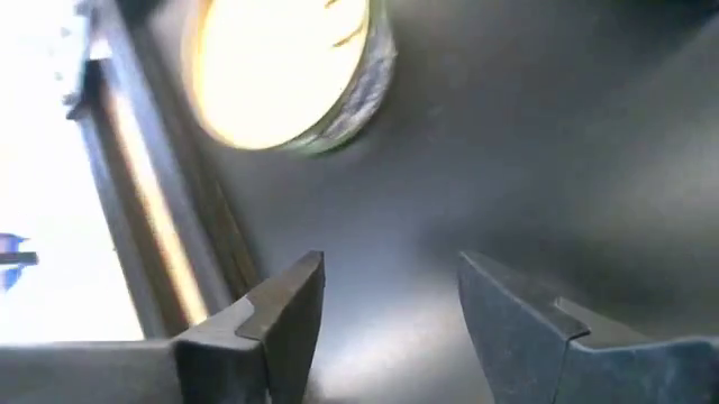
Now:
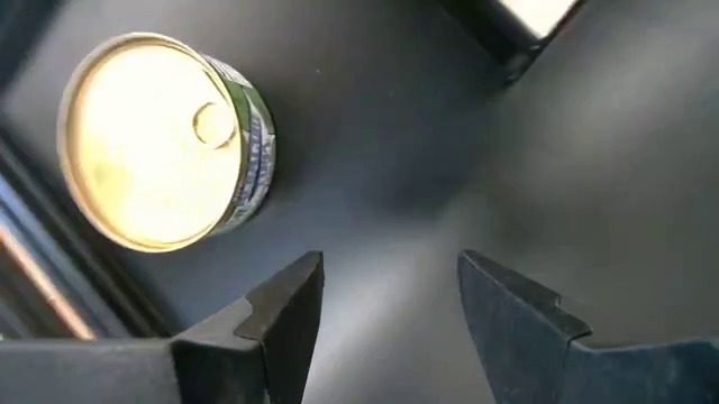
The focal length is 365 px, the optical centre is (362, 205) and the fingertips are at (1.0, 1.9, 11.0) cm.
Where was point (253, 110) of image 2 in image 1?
[384, 14]
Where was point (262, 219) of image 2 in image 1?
[357, 149]
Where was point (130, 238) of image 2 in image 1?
[221, 135]
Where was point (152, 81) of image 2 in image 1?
out of view
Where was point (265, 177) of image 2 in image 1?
[373, 102]
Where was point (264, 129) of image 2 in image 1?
[389, 42]
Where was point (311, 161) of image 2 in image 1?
[421, 93]
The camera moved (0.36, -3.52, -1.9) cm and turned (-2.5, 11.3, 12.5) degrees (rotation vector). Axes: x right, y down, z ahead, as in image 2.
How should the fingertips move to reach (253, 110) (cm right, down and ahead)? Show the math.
In image 1: (384, 14)
Lens distortion: small
Without the rotation = (384, 14) rotated by (2.5, -11.3, -12.5) degrees = (266, -3)
Shift in y = -3 − 110 = -113 px
Pixels from centre = -3 − 205 = -208 px
Depth = (focal length × move down − pixels from centre × move ahead) ÷ shift = (365 × (-3.52) − (-208) × (-1.9)) ÷ (-113) = (-1284.8 − 395.2) ÷ (-113) = -1680 ÷ (-113) = 14.9 cm
Right of the camera = (x − centre x) × depth ÷ focal length = (253 − 362) × 14.9 ÷ 365 = -4.4 cm
Down from the camera = (y − centre y) × depth ÷ focal length = (110 − 205) × 14.9 ÷ 365 = -3.9 cm
Offset = (right, down, depth) − fingertips = (-4.4, -3.9, 14.9) − (1.0, 1.9, 11.0) = (-5.4, -5.8, 3.9) cm
Between the fingers? no
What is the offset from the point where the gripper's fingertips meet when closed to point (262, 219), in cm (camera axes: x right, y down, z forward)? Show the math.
In image 1: (357, 149)
Lens distortion: small
Without the rotation = (357, 149) rotated by (2.5, -11.3, -12.5) degrees = (270, 141)
Shift in y = 141 − 219 = -78 px
Pixels from centre = 141 − 205 = -64 px
Depth = (focal length × move down − pixels from centre × move ahead) ÷ shift = (365 × (-3.52) − (-64) × (-1.9)) ÷ (-78) = (-1284.8 − 121.6) ÷ (-78) = -1406.4 ÷ (-78) = 18.0 cm
Right of the camera = (x − centre x) × depth ÷ focal length = (262 − 362) × 18.0 ÷ 365 = -4.9 cm
Down from the camera = (y − centre y) × depth ÷ focal length = (219 − 205) × 18.0 ÷ 365 = 0.7 cm
Offset = (right, down, depth) − fingertips = (-4.9, 0.7, 18.0) − (1.0, 1.9, 11.0) = (-5.9, -1.2, 7.0) cm
Between the fingers? no
